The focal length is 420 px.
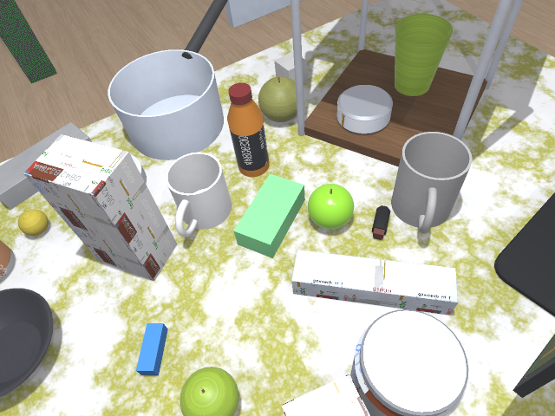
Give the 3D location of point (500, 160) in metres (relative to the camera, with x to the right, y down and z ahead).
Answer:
(0.333, -0.070, 0.625)

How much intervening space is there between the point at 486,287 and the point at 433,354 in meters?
0.229

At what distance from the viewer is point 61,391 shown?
47.6 cm

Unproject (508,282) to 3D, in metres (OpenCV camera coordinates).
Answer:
(0.278, 0.090, 0.504)

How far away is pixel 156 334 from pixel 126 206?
15.5 cm

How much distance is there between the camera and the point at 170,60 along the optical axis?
2.358ft

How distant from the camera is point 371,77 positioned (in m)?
0.739

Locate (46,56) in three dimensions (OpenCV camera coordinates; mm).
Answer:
(-1346, -881, 2404)

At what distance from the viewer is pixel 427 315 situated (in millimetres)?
341

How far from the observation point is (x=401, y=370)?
0.318 meters

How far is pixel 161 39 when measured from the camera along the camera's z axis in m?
2.631

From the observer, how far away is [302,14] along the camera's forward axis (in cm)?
266.6

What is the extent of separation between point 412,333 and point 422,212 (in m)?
0.240

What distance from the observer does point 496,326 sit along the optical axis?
0.480 m

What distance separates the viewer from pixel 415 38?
0.684 meters

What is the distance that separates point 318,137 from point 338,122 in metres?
0.040

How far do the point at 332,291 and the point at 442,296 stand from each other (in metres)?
0.123
